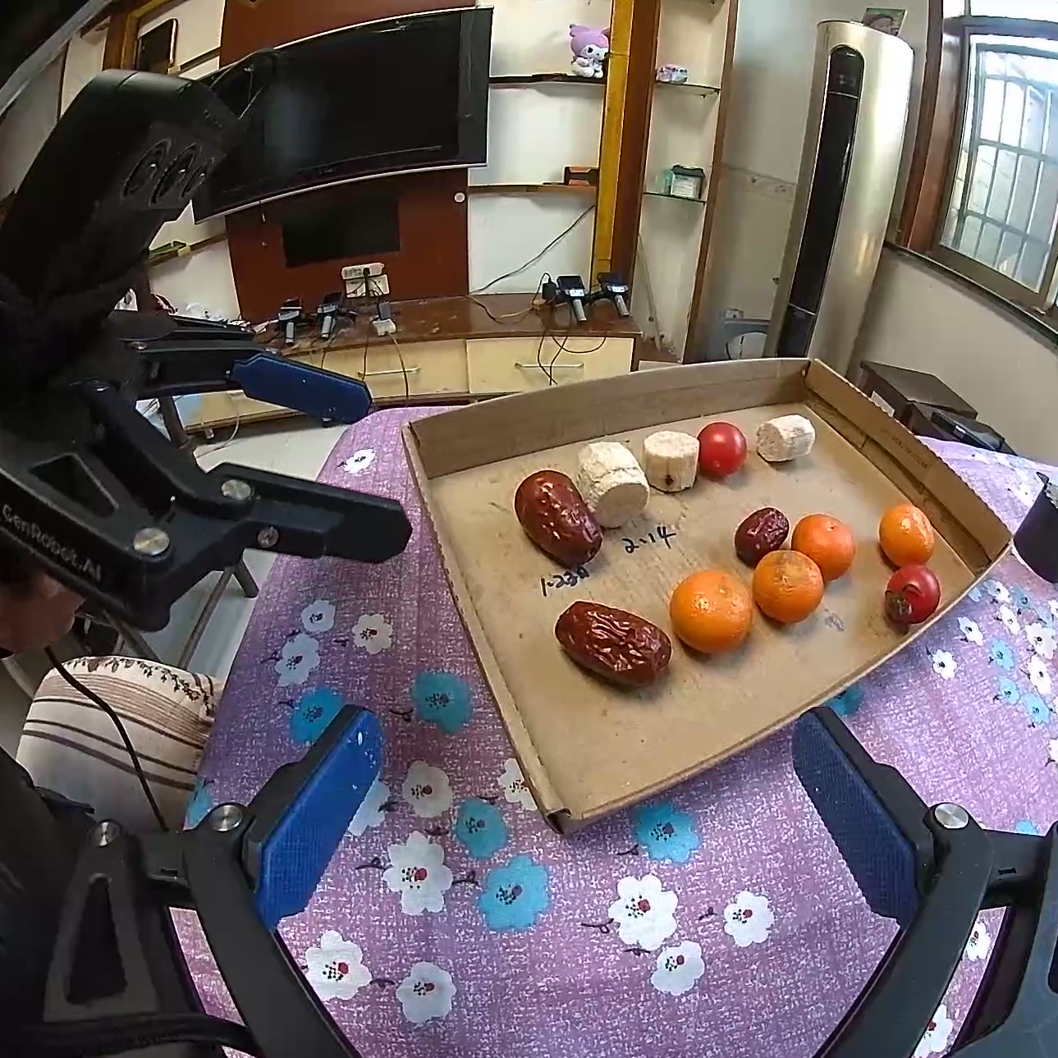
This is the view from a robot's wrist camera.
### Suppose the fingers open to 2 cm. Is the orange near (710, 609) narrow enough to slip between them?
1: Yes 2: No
2

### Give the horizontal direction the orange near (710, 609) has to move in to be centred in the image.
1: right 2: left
2

